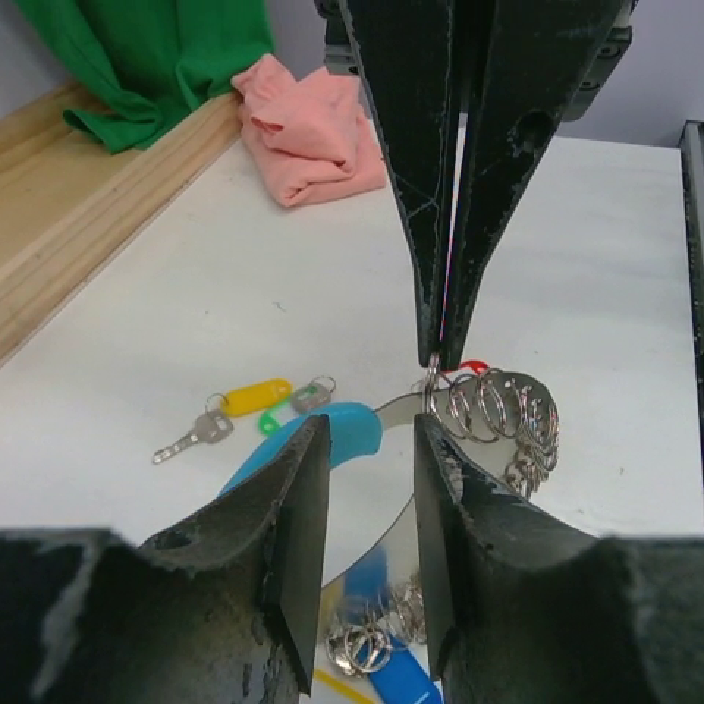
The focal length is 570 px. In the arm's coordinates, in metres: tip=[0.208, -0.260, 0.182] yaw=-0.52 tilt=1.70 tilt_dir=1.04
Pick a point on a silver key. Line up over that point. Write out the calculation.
Silver key: at (211, 426)
Going straight down, the gripper lands at: (403, 657)
Offset right in the image ≈ -0.118 m
Offset up in the image ≈ 0.143 m
Image right, in the arm's axes = (cos(yaw), sin(yaw)) = (cos(-0.52), sin(-0.52)) = (0.868, -0.497)
Image up, in the arm's axes = (-sin(yaw), cos(yaw)) = (0.497, 0.868)
Move = offset right × image right + offset up × image up = -0.118 × (0.868, -0.497) + 0.143 × (0.497, 0.868) = (-0.031, 0.183) m
New position = tip + move = (0.208, -0.260) + (-0.031, 0.183) = (0.177, -0.077) m
Length of the move = √((-0.031)² + 0.183²) = 0.186 m
Already lined up (within 0.02 m)? 0.186 ≥ 0.02, so no
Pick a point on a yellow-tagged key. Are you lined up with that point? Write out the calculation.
Yellow-tagged key: at (257, 396)
Going straight down, the gripper lands at: (403, 657)
Offset right in the image ≈ -0.091 m
Offset up in the image ≈ 0.166 m
Image right, in the arm's axes = (cos(yaw), sin(yaw)) = (cos(-0.52), sin(-0.52)) = (0.868, -0.497)
Image up, in the arm's axes = (-sin(yaw), cos(yaw)) = (0.497, 0.868)
Move = offset right × image right + offset up × image up = -0.091 × (0.868, -0.497) + 0.166 × (0.497, 0.868) = (0.004, 0.189) m
New position = tip + move = (0.208, -0.260) + (0.004, 0.189) = (0.212, -0.071) m
Length of the move = √(0.004² + 0.189²) = 0.189 m
Lined up (within 0.02 m)? 0.189 ≥ 0.02, so no
